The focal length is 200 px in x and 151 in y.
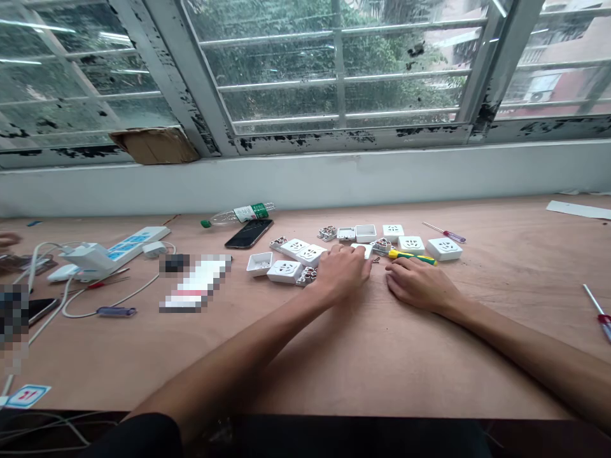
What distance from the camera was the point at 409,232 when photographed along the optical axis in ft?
1.570

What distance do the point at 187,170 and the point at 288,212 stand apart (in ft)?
1.173

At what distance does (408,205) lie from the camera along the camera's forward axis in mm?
622

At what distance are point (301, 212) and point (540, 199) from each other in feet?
2.553

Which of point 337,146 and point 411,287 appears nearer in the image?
point 411,287

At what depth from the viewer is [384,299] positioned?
0.333 m

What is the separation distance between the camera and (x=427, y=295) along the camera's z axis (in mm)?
275

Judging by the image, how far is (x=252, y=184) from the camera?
0.702m

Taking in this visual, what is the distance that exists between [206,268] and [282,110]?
0.592m

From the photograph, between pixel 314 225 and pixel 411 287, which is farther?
pixel 314 225

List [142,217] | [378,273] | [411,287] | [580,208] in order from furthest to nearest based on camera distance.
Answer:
1. [142,217]
2. [580,208]
3. [378,273]
4. [411,287]

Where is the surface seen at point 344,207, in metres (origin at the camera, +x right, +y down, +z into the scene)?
(0.139, -0.100, 0.678)

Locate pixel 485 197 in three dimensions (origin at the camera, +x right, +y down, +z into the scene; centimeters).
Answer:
(60.3, -14.2, 58.1)

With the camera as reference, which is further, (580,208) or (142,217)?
(142,217)

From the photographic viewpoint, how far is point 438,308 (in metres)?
0.267

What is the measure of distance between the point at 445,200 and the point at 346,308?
1.892 ft

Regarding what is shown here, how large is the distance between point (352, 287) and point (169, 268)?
0.446 metres

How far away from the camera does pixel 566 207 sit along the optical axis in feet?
1.514

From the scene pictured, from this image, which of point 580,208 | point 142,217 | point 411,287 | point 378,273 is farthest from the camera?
point 142,217

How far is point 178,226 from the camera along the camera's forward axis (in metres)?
0.754

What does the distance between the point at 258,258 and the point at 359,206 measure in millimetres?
399

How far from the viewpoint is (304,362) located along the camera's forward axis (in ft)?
0.892

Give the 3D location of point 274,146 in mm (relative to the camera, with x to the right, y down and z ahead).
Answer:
(-92, -349, 666)
